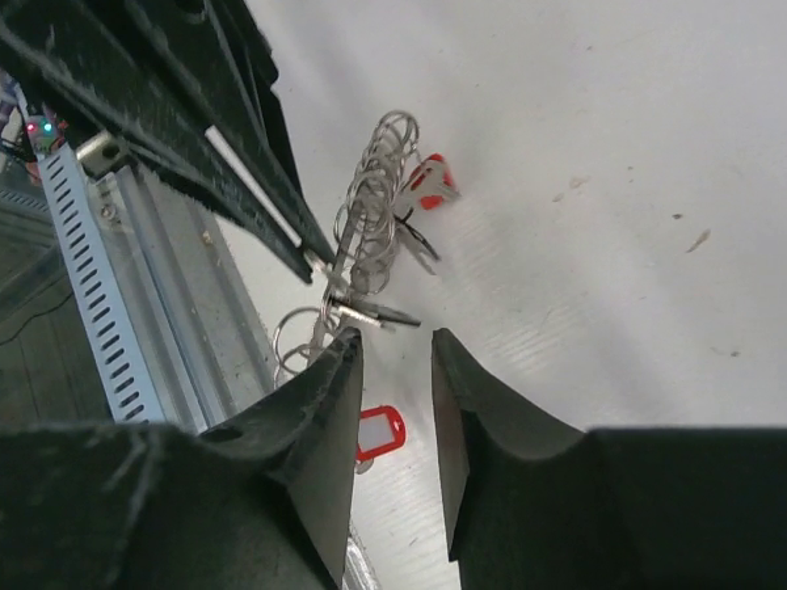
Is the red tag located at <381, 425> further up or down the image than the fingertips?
Down

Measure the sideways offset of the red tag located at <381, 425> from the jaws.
Left 10 mm

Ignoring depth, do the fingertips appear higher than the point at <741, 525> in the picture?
Yes

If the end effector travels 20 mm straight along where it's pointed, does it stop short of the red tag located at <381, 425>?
Yes

